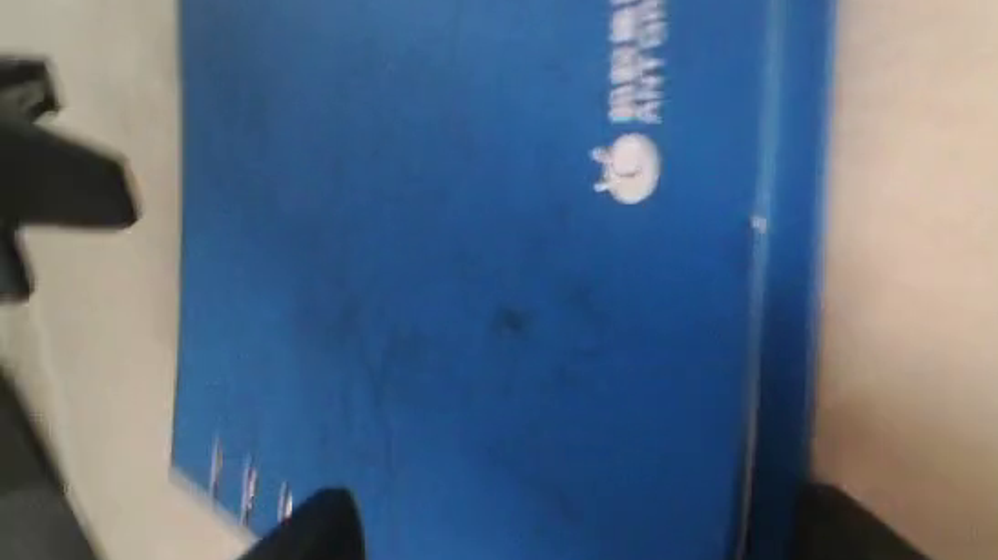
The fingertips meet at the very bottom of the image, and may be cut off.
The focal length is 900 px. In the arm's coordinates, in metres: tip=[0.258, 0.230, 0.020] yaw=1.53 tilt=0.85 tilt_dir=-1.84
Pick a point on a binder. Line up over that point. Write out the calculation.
Binder: pixel (477, 241)
Going straight down, the gripper lands at: (630, 529)
Gap right in the picture ≈ -0.038 m
Gap up in the picture ≈ 0.037 m
Picture right, in the arm's axes = (cos(yaw), sin(yaw)) = (cos(1.53), sin(1.53)) = (0.041, 0.999)
Picture up, in the arm's axes = (-sin(yaw), cos(yaw)) = (-0.999, 0.041)
Move = gap right × picture right + gap up × picture up = -0.038 × (0.041, 0.999) + 0.037 × (-0.999, 0.041) = (-0.039, -0.036) m
Goal = tip + move = (0.258, 0.230) + (-0.039, -0.036) = (0.219, 0.194) m
Distance to move = √((-0.039)² + (-0.036)²) = 0.053 m
Lined up before moving (within 0.02 m)? 0.053 ≥ 0.02, so no
